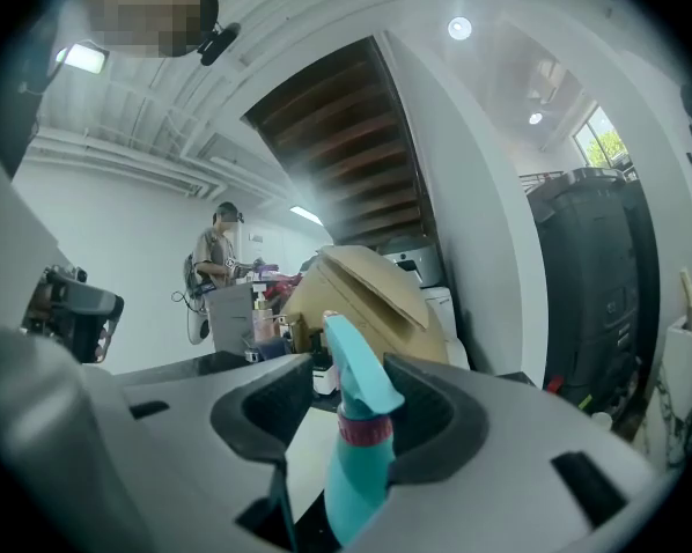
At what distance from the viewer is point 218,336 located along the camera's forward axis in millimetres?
878

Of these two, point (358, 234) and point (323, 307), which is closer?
point (323, 307)

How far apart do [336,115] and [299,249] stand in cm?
251.9

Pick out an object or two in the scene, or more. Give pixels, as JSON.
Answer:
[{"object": "spray bottle", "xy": [355, 486]}]

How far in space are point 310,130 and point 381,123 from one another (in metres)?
0.63

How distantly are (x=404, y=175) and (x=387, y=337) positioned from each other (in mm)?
1760

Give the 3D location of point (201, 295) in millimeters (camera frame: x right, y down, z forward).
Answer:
(-1082, 151, 1095)

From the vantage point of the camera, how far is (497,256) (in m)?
0.50

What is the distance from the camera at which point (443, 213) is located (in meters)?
1.35

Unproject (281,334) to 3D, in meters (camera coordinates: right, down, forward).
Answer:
(-0.156, 0.143, 0.402)

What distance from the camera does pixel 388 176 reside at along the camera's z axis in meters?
1.62

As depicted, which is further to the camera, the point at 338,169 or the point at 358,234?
the point at 358,234

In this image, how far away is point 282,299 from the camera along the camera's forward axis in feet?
2.57

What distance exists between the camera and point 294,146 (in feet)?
4.70

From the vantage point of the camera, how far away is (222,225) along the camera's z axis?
118.0cm

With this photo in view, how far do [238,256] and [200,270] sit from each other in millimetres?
1417

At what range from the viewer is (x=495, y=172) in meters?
0.39

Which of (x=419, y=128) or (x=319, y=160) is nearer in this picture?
(x=419, y=128)
